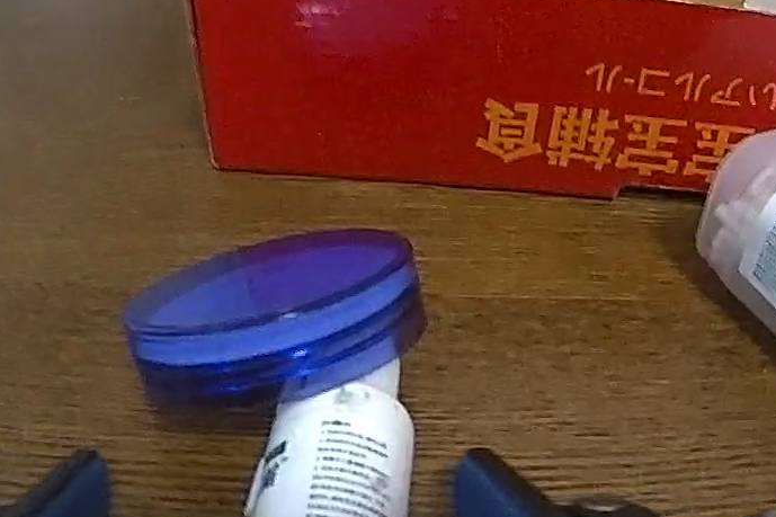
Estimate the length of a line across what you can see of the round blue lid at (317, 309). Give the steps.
Real size ≈ 6.2 cm
Edges: (131, 358), (419, 283)
Apparent size = √((419 − 131)² + (358 − 283)²) = 298 px
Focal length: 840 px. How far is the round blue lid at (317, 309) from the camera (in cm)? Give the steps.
Distance from the camera = focal length × real size ÷ apparent size = 840 × 6.2 ÷ 298 = 17.5 cm
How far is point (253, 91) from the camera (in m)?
0.25
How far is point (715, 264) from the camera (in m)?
0.21
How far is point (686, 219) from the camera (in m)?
0.24
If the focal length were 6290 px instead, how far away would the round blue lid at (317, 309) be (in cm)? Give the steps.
Distance from the camera = focal length × real size ÷ apparent size = 6290 × 6.2 ÷ 298 = 130.9 cm
